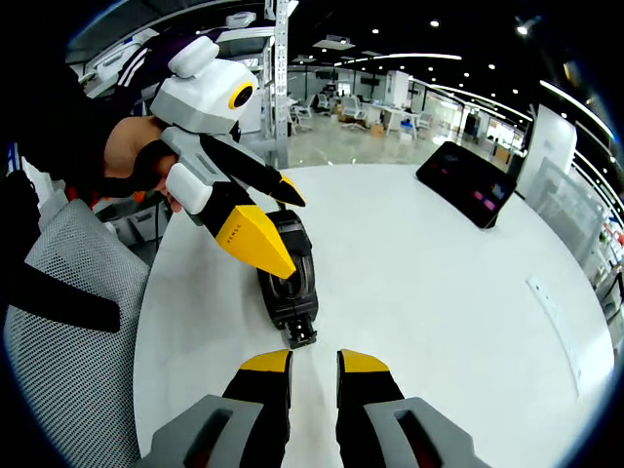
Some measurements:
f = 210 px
the surface at (366, 238) depth beyond the surface at (191, 370) (centimeters): 14
the surface at (396, 102) z-depth (centimeters): 381
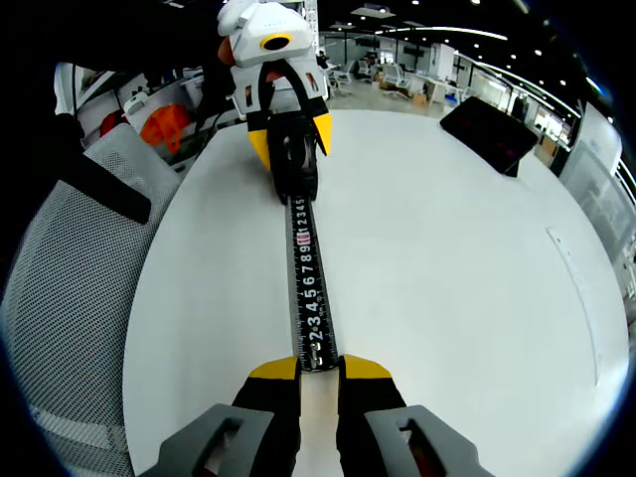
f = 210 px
the black plastic tape measure case at pixel (295, 164) depth beyond the dark steel tape measure blade at pixel (309, 287) (centimeters): 4
the surface at (362, 286) z-depth (centimeters): 16
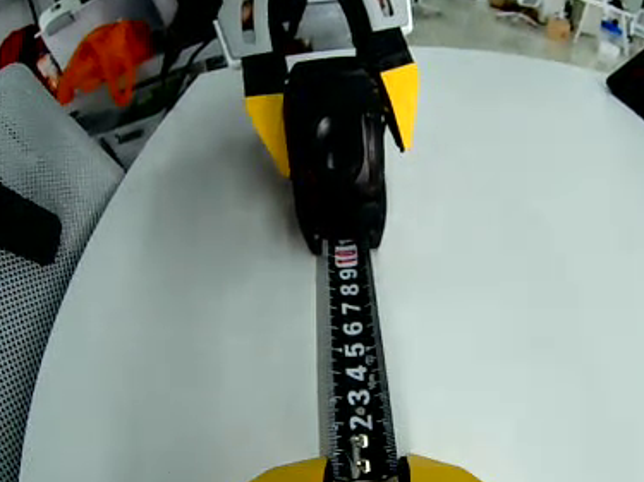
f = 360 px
the surface at (196, 223) depth beyond the case at pixel (337, 160) (centimeters): 6
the surface at (430, 215) z-depth (centimeters): 21
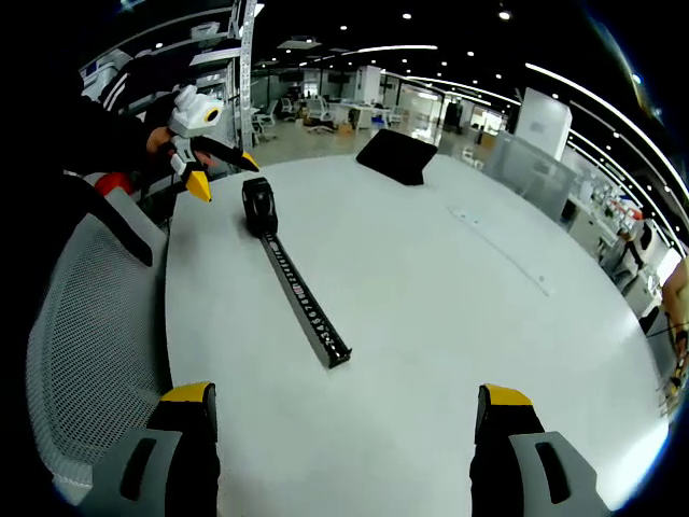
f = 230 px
the case at pixel (257, 206) depth beyond the surface at (466, 310) (centimeters): 6
the surface at (387, 238) z-depth (centimeters): 36
